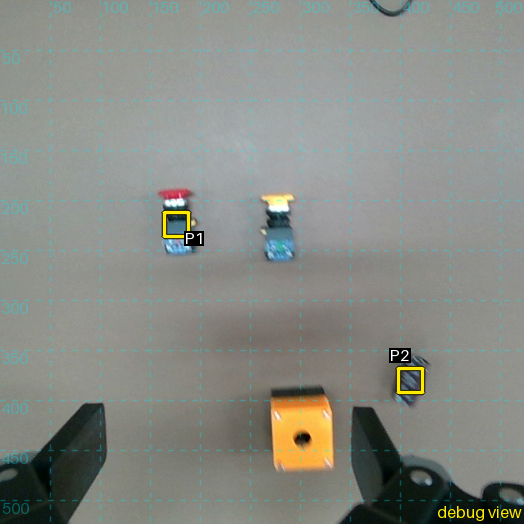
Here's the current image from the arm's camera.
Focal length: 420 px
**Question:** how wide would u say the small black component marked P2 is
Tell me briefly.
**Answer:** It's about 33 mm across.

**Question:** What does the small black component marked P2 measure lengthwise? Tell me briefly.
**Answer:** Looks like 68 mm.

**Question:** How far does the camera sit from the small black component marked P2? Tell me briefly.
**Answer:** 545 mm, roughly.

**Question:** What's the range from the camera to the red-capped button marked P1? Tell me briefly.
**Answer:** Depth: 510 mm.

